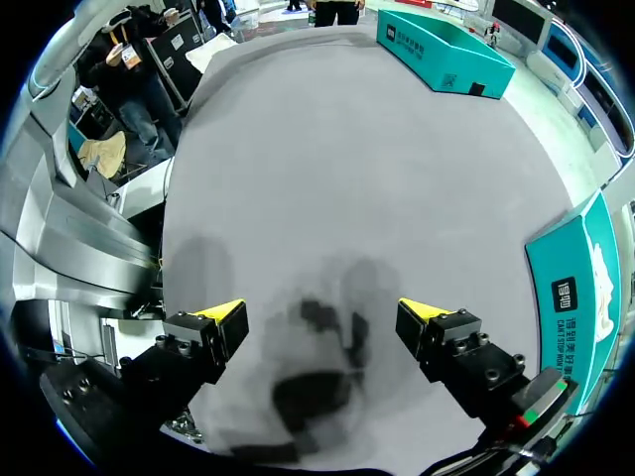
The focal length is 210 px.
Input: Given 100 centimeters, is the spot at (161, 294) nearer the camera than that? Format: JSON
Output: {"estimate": true}
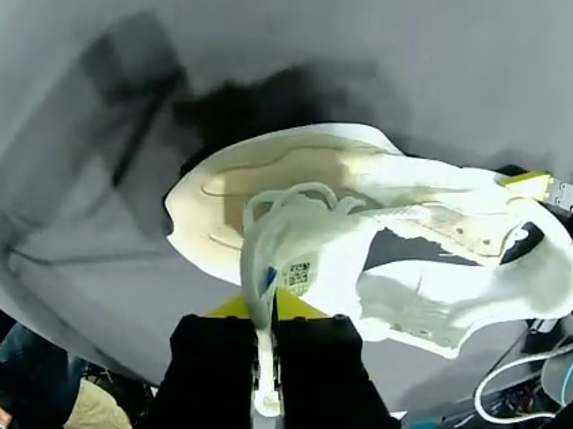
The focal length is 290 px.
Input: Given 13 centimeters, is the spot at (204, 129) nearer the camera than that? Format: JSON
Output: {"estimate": false}
